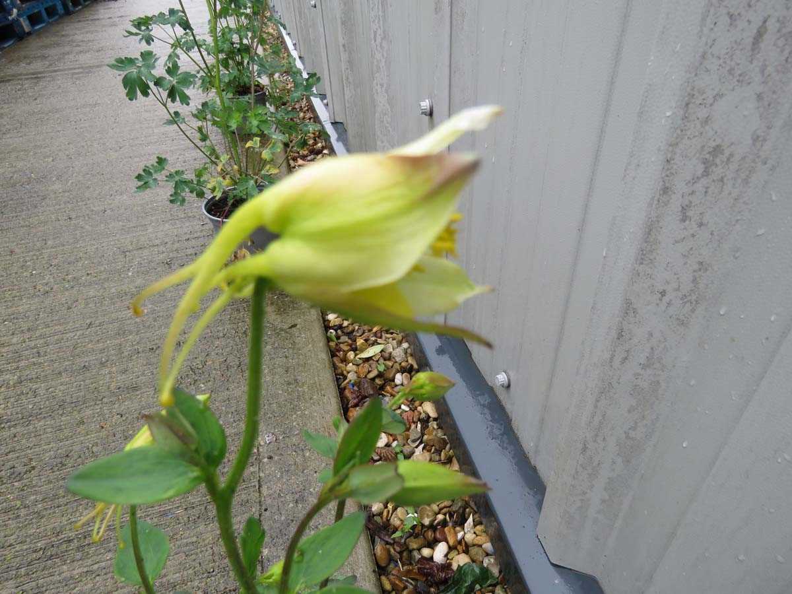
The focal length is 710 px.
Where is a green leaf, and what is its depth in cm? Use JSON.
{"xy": [134, 476], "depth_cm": 14.7}
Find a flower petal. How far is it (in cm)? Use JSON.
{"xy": [360, 223], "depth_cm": 11.4}
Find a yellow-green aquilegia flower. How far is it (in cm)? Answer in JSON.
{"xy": [344, 242], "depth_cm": 11.5}
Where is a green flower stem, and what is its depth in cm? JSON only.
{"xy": [251, 387], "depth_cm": 12.9}
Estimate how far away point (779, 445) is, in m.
0.193
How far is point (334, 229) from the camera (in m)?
0.115
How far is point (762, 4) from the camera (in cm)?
16.8
